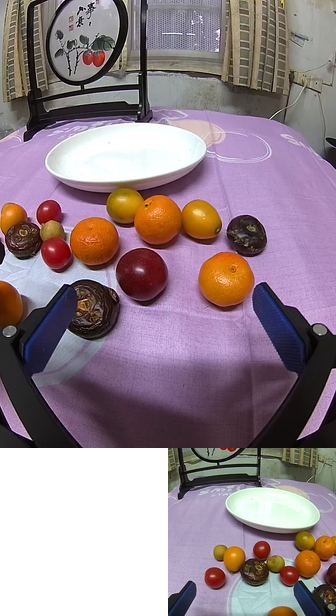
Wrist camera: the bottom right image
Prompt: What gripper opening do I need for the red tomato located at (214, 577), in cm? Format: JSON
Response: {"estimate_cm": 3.0}

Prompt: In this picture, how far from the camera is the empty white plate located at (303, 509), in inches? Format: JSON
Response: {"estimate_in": 12.8}

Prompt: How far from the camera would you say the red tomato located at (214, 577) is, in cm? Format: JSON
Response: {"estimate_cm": 15.4}

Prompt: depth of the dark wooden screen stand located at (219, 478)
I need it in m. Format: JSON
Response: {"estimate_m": 0.456}

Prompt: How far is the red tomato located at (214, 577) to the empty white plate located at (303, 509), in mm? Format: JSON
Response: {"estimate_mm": 320}

